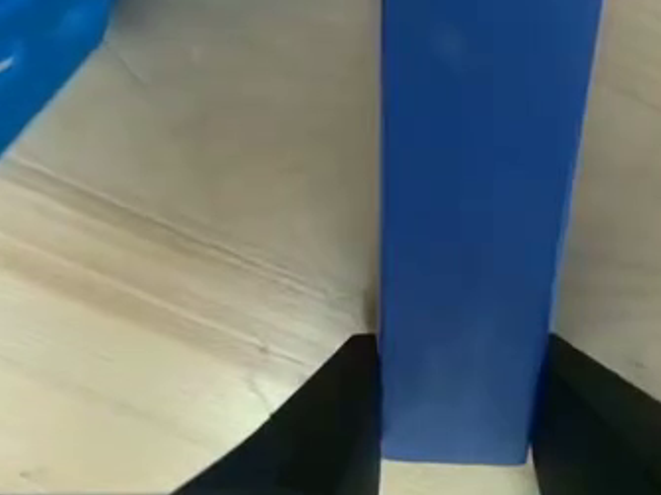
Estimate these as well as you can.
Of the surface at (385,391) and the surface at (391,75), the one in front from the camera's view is the surface at (391,75).
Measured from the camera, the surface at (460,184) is 8.1 centimetres away.
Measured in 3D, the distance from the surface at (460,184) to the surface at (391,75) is 1.6 centimetres.
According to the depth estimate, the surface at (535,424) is 9.1 centimetres from the camera.
